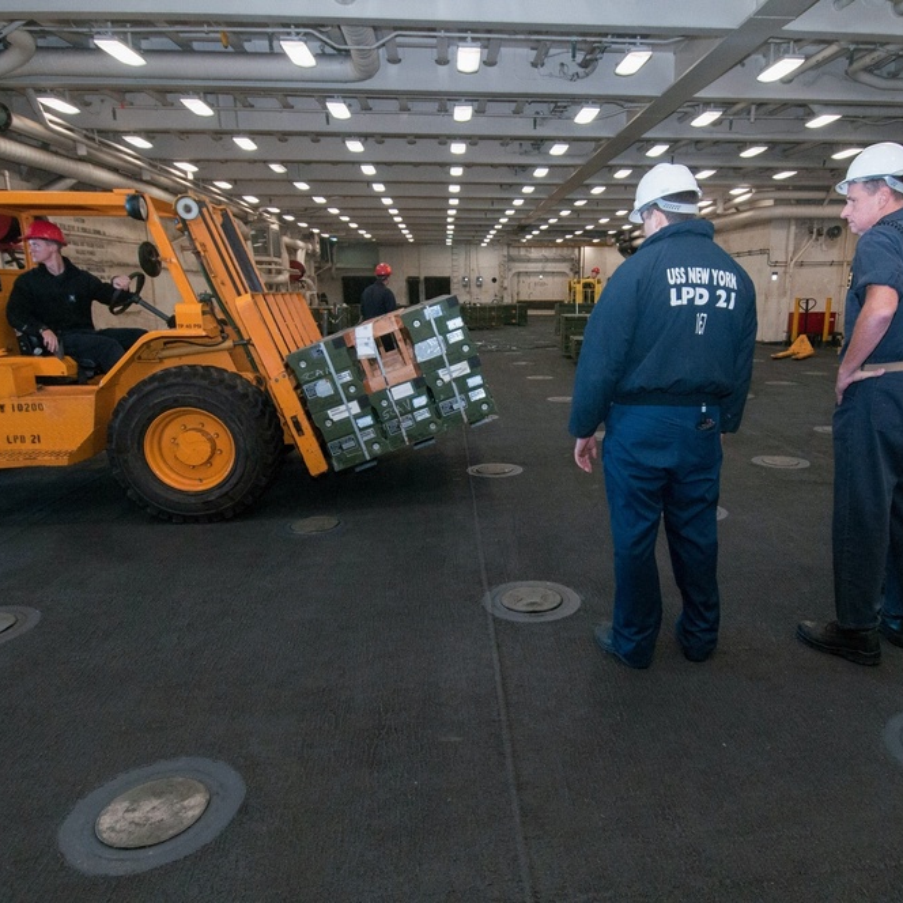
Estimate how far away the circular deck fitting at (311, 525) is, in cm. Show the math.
Edge pixels: (290, 528), (339, 522)
Real size ≈ 35.5 cm
Size in pixels = sqrt((339 - 290)^2 + (528 - 522)^2) = 49 px
Focal length ≈ 680 px
Depth = focal length * real size / size in pixels = 680 * 35.5 / 49 = 492.7 cm
